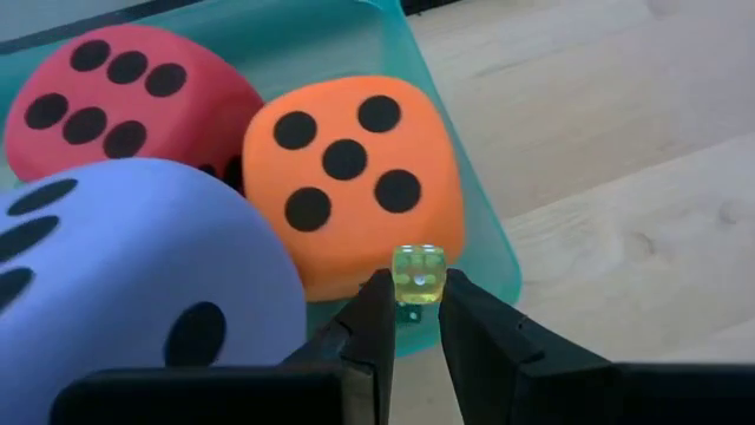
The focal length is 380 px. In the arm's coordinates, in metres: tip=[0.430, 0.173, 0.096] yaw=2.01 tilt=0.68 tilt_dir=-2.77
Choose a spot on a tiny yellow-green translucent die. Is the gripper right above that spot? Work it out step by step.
Tiny yellow-green translucent die: pixel (418, 270)
Spot straight below the gripper: (415, 282)
Offset right in the image ≈ -0.001 m
Offset up in the image ≈ 0.003 m
Image right, in the arm's axes = (cos(yaw), sin(yaw)) = (cos(2.01), sin(2.01)) = (-0.425, 0.905)
Image up, in the arm's axes = (-sin(yaw), cos(yaw)) = (-0.905, -0.425)
Move = offset right · image right + offset up · image up = -0.001 · (-0.425, 0.905) + 0.003 · (-0.905, -0.425) = (-0.002, -0.002) m
Target = tip + move = (0.430, 0.173) + (-0.002, -0.002) = (0.428, 0.171) m
Length of the move = √((-0.002)² + (-0.002)²) = 0.003 m
Lined up (within 0.02 m)? 0.003 < 0.02, so yes
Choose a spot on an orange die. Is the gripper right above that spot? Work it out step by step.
Orange die: pixel (353, 171)
Spot straight below the gripper: (415, 282)
Offset right in the image ≈ -0.020 m
Offset up in the image ≈ 0.042 m
Image right, in the arm's axes = (cos(yaw), sin(yaw)) = (cos(2.01), sin(2.01)) = (-0.425, 0.905)
Image up, in the arm's axes = (-sin(yaw), cos(yaw)) = (-0.905, -0.425)
Move = offset right · image right + offset up · image up = -0.020 · (-0.425, 0.905) + 0.042 · (-0.905, -0.425) = (-0.030, -0.036) m
Target = tip + move = (0.430, 0.173) + (-0.030, -0.036) = (0.400, 0.137) m
Length of the move = √((-0.030)² + (-0.036)²) = 0.047 m
Lined up (within 0.02 m)? 0.047 ≥ 0.02, so no
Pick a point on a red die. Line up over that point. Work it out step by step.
Red die: pixel (106, 100)
Spot straight below the gripper: (415, 282)
Offset right in the image ≈ -0.115 m
Offset up in the image ≈ 0.072 m
Image right, in the arm's axes = (cos(yaw), sin(yaw)) = (cos(2.01), sin(2.01)) = (-0.425, 0.905)
Image up, in the arm's axes = (-sin(yaw), cos(yaw)) = (-0.905, -0.425)
Move = offset right · image right + offset up · image up = -0.115 · (-0.425, 0.905) + 0.072 · (-0.905, -0.425) = (-0.016, -0.135) m
Target = tip + move = (0.430, 0.173) + (-0.016, -0.135) = (0.414, 0.038) m
Length of the move = √((-0.016)² + (-0.135)²) = 0.136 m
Lined up before the move (within 0.02 m)? 0.136 ≥ 0.02, so no
